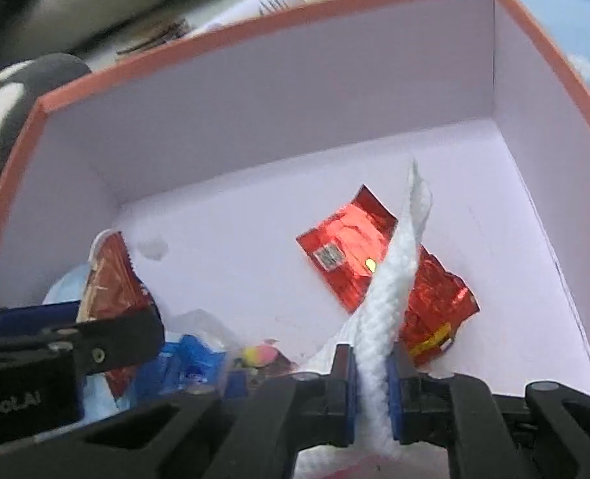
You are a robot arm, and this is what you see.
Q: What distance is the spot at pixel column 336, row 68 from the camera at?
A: About 28.4 cm
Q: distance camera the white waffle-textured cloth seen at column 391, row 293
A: About 14.2 cm
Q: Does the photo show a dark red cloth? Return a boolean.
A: False
